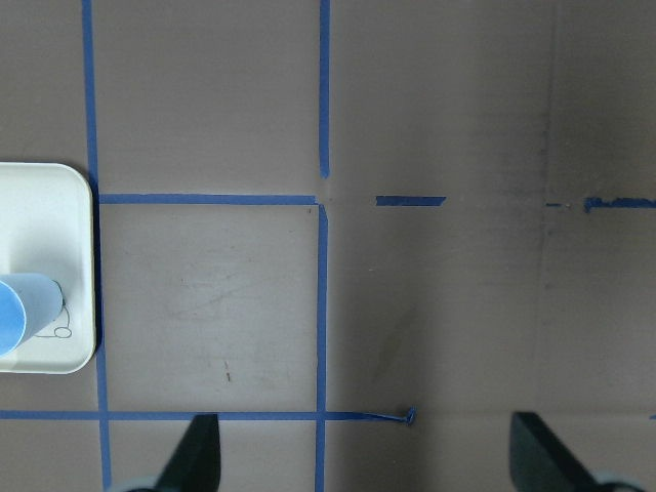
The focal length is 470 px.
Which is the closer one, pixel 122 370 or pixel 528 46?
pixel 528 46

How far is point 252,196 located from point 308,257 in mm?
88

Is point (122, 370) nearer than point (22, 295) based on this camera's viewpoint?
No

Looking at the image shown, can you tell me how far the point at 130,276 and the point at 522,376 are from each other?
44.5cm

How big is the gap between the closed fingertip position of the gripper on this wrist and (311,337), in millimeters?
365

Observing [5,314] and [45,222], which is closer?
[5,314]

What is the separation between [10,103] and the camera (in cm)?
48.7

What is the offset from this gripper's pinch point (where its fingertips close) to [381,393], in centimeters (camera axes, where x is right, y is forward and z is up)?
(4.4, 37.0, -10.7)

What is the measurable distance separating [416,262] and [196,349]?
0.259m

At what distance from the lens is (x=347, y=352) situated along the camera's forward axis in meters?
0.524

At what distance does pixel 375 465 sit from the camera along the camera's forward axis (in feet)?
1.772

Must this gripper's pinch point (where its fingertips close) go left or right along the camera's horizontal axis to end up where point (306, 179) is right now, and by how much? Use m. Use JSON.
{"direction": "left", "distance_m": 0.039}

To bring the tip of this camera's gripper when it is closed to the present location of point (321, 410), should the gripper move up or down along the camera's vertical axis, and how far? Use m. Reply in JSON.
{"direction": "down", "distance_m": 0.127}

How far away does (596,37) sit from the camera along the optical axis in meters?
0.491

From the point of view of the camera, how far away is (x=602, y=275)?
0.520 m

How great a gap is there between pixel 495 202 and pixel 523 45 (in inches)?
6.44

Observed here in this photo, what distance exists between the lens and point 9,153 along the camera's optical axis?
49.3 centimetres

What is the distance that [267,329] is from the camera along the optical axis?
1.705ft

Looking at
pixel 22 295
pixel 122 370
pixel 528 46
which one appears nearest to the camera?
pixel 22 295

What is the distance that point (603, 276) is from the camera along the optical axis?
0.520 m

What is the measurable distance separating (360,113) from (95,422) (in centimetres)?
44.7

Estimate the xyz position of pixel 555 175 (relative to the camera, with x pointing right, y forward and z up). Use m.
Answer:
(0.238, 0.506, 0.075)

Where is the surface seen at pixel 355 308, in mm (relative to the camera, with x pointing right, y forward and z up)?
(25, 519, -68)

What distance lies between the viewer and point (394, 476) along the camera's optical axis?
0.542 metres

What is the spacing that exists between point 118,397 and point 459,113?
0.482 m

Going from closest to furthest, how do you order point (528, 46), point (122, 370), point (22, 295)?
point (22, 295) < point (528, 46) < point (122, 370)

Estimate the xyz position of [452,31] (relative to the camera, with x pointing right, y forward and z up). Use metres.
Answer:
(0.124, 0.487, 0.221)
